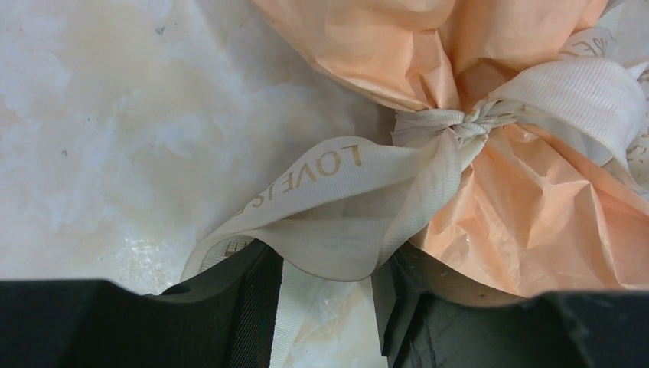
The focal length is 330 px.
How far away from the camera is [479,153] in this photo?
131 mm

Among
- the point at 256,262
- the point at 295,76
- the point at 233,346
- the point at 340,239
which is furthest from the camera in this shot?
the point at 295,76

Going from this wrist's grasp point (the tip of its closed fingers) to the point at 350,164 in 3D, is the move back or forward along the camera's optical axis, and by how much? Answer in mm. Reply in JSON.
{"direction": "back", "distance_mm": 35}

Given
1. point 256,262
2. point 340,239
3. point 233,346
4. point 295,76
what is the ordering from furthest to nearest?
1. point 295,76
2. point 340,239
3. point 256,262
4. point 233,346

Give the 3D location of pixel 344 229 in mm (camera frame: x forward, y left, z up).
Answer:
(119, -5, -16)

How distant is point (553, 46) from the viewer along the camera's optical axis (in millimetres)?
105

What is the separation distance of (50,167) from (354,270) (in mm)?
128

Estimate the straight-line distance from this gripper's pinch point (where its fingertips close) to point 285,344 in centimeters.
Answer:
6.2

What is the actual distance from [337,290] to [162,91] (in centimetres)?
11.8

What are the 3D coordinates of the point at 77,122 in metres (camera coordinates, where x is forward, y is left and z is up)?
(0.132, 0.102, 0.025)

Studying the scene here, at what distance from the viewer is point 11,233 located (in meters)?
0.132

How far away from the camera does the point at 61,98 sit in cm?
13.0

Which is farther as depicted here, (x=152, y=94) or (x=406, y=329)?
(x=152, y=94)

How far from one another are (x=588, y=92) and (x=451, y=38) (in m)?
0.046

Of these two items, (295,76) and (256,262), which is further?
(295,76)

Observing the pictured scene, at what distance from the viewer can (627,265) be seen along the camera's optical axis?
4.62 inches

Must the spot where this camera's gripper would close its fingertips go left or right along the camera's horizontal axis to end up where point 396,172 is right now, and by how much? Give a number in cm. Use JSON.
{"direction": "right", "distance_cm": 2.2}

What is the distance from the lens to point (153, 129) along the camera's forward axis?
0.449 feet

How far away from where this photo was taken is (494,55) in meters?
0.107

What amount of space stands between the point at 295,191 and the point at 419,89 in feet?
0.188

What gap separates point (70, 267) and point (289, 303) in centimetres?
9.4

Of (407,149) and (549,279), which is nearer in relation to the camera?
(407,149)

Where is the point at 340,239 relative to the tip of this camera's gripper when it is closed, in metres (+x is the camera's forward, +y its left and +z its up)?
(-0.031, -0.004, -0.001)

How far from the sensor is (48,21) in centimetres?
12.6

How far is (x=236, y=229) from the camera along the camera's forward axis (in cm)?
12.8

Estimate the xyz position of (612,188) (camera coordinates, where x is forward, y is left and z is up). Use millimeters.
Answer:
(122, -105, -2)

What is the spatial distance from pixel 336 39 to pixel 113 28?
0.096 meters
